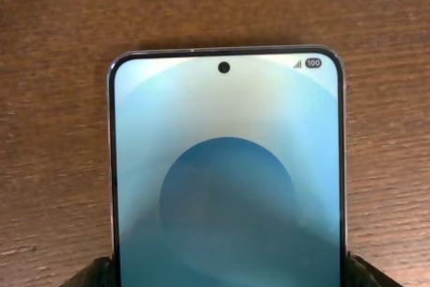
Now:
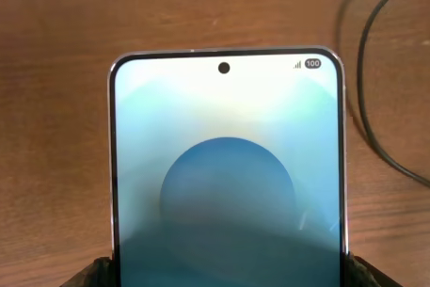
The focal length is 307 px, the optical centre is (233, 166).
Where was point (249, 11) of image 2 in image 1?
out of view
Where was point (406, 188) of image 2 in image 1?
out of view
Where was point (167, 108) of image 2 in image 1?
moved
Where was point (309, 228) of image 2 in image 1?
moved
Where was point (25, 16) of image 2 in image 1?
out of view
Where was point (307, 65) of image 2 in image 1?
moved
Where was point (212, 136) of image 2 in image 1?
moved
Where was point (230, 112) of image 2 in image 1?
moved
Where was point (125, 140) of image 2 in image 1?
moved
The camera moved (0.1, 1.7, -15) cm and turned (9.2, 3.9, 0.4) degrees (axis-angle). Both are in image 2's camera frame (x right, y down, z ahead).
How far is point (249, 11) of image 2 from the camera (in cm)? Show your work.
In image 1: out of view, so can't triangulate
Depth ≈ 26.6 cm
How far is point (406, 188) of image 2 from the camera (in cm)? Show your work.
In image 1: out of view, so can't triangulate
Depth ≈ 26.0 cm
